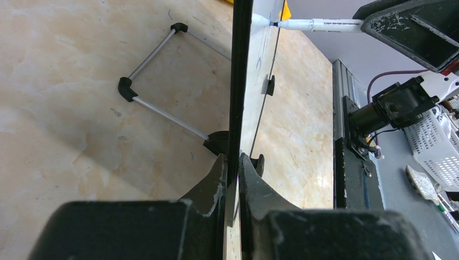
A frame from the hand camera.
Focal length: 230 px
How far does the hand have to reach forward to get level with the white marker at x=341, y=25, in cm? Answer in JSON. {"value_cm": 10.7}
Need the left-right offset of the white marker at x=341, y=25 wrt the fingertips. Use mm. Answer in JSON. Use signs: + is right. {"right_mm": 89}
